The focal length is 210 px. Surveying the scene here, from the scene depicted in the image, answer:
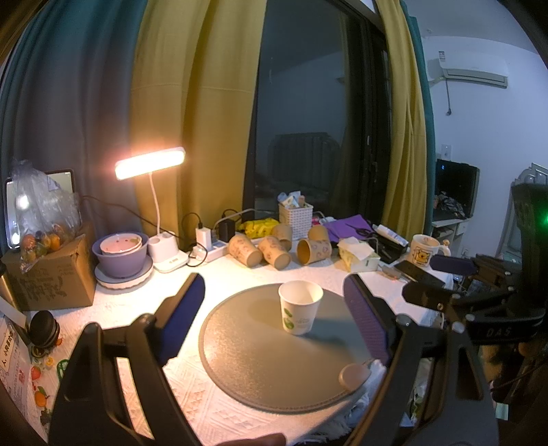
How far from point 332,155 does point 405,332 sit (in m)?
1.225

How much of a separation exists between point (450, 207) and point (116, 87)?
2.061 m

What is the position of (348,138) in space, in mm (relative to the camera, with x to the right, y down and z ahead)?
(492, -538, 1216)

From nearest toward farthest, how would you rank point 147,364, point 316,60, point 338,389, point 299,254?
point 147,364
point 338,389
point 299,254
point 316,60

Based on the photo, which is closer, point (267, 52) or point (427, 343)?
point (427, 343)

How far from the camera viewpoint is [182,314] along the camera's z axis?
0.272 ft

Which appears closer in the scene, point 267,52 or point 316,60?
point 267,52

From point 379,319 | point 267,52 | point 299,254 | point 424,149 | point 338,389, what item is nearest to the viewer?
point 379,319

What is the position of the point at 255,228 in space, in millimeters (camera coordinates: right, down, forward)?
(-54, 22, 682)

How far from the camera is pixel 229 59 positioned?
0.459m

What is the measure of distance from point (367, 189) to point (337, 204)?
238 millimetres

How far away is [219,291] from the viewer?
0.450 m

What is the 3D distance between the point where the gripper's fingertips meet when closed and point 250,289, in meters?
0.354

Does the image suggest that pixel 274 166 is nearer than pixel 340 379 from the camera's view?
No

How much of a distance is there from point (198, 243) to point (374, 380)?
1.833ft

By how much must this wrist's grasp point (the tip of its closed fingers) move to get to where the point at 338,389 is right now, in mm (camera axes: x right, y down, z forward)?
(94, 202, 85)

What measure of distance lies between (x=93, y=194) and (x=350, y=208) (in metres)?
1.343

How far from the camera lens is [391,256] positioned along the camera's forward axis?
56.9cm

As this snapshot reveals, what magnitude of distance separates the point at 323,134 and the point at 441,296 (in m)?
1.101

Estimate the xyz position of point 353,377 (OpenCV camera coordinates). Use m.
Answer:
(0.117, 0.225, 0.224)

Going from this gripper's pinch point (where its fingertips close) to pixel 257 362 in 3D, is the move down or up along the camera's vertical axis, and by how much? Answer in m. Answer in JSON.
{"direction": "down", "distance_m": 0.180}

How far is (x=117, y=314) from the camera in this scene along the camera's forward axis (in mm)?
310

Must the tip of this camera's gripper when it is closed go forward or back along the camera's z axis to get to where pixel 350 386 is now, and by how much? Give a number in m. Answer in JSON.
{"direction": "forward", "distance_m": 0.081}

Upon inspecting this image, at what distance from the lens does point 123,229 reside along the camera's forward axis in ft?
1.607

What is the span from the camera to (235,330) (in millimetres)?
334

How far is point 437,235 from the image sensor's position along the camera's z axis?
3.495ft

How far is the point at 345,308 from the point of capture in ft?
1.287
